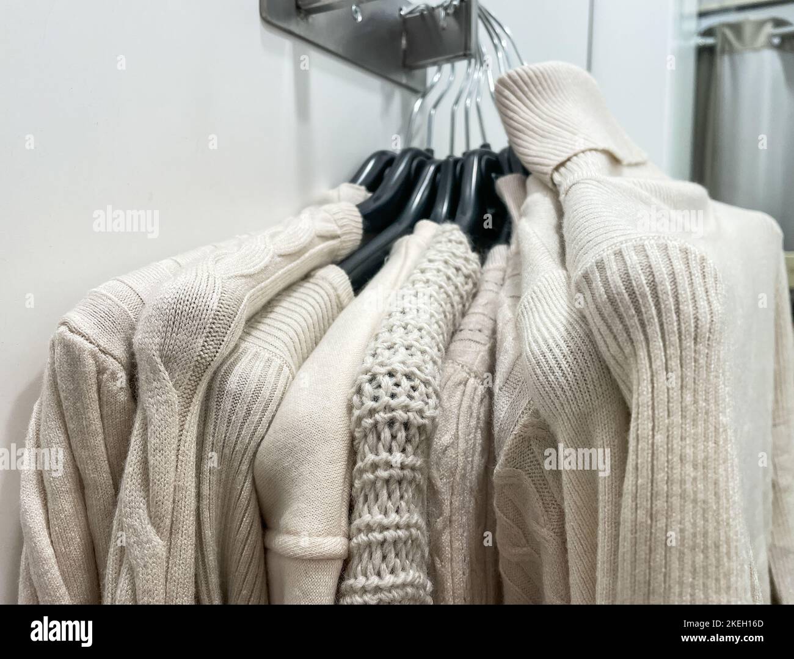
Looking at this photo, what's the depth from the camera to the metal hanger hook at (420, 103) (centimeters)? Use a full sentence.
The metal hanger hook at (420, 103) lies at roughly 90.4 centimeters from the camera.
